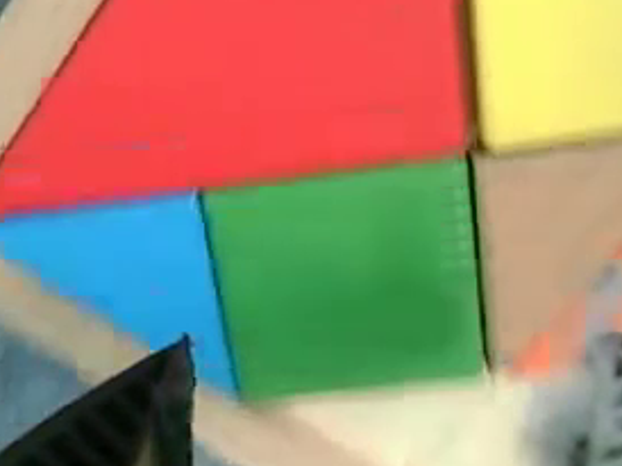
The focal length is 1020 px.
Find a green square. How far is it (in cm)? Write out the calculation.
Pixel: (346, 269)
Edge pixels: (222, 294), (474, 265)
Apparent span = sqrt((474 - 222)^2 + (294 - 265)^2) = 254 px
Real span ≈ 3.5 cm
Depth = focal length * real span / apparent span = 1020 * 3.5 / 254 = 14.1 cm
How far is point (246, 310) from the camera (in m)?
0.144
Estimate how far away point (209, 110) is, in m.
0.133
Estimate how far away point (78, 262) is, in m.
0.144
